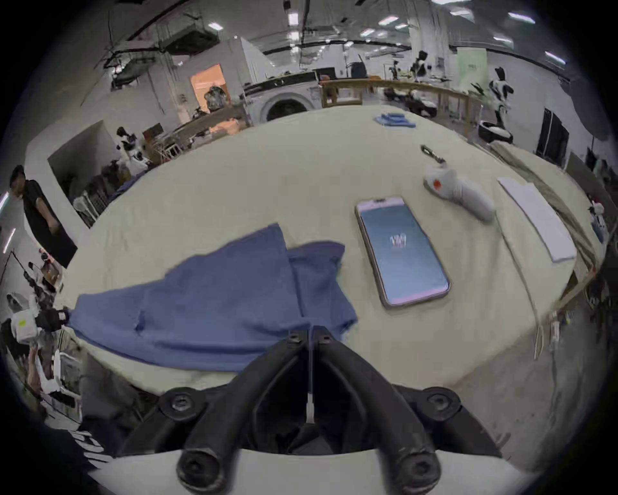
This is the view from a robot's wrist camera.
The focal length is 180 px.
Operator: Can you tell if point (391, 349) is closer to the camera than point (351, 235)?
Robot: Yes
Operator: depth from camera for point (333, 234)
Tell me briefly.
Robot: About 22.8 cm from the camera.
Operator: Is the gap between the camera and point (305, 152) smaller than 100 cm?
Robot: Yes
